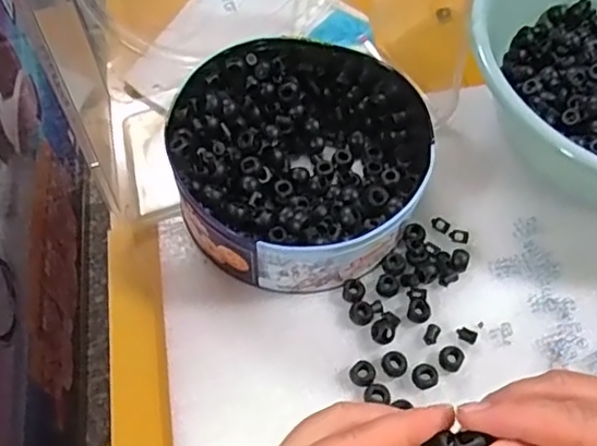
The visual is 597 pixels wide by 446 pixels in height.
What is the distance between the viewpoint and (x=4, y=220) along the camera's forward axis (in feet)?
2.255

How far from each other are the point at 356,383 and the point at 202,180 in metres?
0.173

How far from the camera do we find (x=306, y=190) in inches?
18.78

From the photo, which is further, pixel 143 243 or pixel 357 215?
pixel 143 243

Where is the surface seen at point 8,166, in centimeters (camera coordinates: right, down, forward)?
(-32.9, -6.4, 71.6)

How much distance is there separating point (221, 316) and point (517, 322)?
21.0cm

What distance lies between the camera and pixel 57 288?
82.4 cm

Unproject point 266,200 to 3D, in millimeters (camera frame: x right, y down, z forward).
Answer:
(-23, -17, 462)

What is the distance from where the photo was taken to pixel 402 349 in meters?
0.433

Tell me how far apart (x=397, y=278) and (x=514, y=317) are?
8.5 cm

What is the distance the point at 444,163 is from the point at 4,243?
46.8 cm

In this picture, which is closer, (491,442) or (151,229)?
(491,442)

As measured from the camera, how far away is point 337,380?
1.401 ft

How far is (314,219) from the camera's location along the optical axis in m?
0.441

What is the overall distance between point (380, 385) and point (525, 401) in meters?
0.177

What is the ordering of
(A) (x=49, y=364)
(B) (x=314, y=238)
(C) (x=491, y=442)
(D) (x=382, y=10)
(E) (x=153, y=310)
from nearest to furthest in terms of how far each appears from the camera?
(C) (x=491, y=442), (B) (x=314, y=238), (E) (x=153, y=310), (D) (x=382, y=10), (A) (x=49, y=364)

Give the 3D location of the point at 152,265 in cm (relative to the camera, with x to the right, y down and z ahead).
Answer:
(-11.2, 3.3, 48.2)

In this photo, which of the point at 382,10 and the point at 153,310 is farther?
the point at 382,10

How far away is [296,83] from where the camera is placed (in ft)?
1.613

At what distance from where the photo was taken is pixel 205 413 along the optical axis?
0.419 m

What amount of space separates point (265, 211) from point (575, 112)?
25.0 cm

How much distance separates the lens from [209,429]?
1.358ft

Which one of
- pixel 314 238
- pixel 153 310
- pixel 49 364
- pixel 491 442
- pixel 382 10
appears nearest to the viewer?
pixel 491 442
